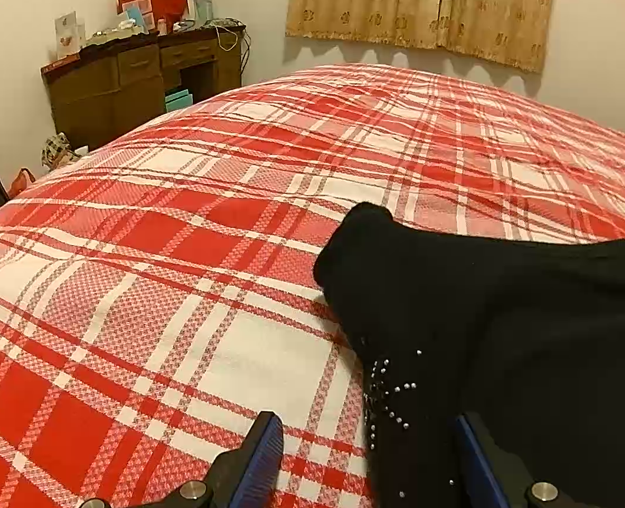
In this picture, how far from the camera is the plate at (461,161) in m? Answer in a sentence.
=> I don't see a plate.
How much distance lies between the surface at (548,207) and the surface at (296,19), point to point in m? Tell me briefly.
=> Around 2.242 m, point to point.
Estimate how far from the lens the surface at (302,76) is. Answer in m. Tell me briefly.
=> Estimated at 0.871 m.
